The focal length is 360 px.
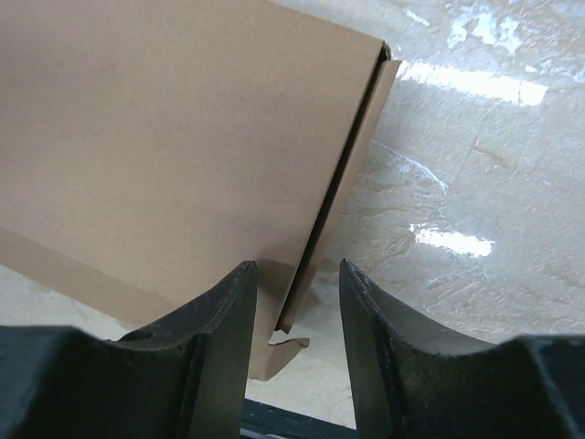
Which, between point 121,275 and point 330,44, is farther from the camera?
point 121,275

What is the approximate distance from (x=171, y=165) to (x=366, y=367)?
11.3 cm

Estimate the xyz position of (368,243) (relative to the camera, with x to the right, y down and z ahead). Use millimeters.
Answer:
(36, 10, 186)

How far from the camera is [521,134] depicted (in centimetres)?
15.9

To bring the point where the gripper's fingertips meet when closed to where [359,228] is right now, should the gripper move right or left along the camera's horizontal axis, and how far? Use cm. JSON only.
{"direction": "right", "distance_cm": 3.2}

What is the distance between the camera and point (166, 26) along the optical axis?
14.2 centimetres

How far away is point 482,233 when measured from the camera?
0.174 meters

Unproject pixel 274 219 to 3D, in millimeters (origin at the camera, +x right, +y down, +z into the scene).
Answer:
(-10, -2, 149)

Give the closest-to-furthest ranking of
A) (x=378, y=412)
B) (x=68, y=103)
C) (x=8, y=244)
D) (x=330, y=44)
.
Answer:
(x=378, y=412)
(x=330, y=44)
(x=68, y=103)
(x=8, y=244)

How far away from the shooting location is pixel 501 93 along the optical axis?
0.156 m

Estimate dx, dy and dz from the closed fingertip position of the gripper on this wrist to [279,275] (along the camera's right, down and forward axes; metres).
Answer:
(-0.007, 0.004, 0.004)

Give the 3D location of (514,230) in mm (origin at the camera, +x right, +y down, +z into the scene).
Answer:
(103, 3, 171)

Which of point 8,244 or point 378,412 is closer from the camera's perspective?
point 378,412

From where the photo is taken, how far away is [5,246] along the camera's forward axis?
0.577 ft

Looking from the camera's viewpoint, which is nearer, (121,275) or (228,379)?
(228,379)

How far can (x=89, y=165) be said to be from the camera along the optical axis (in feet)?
0.521

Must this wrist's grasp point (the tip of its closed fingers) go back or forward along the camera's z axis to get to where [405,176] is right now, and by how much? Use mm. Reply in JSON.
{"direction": "forward", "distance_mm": 24}

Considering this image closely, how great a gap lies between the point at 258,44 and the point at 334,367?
173mm

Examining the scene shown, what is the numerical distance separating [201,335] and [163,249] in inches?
3.81

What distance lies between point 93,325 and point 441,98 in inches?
9.65

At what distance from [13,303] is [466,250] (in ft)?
0.943

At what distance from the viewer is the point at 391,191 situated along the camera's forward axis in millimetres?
176

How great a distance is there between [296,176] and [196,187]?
43mm

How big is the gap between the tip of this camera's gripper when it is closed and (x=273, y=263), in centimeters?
1.0

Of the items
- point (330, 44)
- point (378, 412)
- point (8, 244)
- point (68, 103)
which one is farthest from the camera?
point (8, 244)

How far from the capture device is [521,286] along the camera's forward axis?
0.583 ft

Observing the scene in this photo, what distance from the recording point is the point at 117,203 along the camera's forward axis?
16.0 cm
